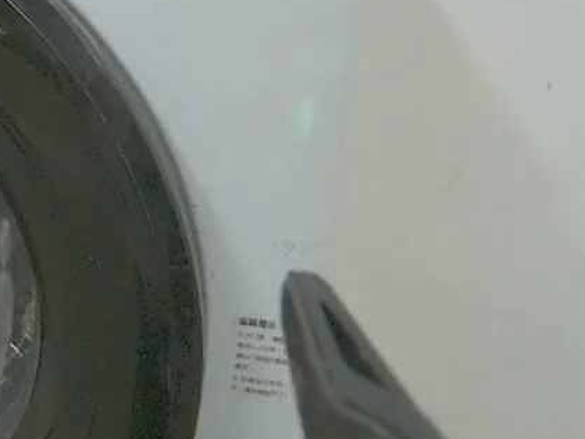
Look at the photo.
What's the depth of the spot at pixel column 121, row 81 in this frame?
Approximately 32.7 cm.

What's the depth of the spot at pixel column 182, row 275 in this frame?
Approximately 33.1 cm.

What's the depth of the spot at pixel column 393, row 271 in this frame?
Approximately 93.2 cm.

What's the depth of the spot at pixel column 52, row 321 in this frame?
Approximately 35.3 cm.

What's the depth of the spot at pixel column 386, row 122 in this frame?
Approximately 88.7 cm.

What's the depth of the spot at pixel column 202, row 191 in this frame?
Approximately 35.7 cm.

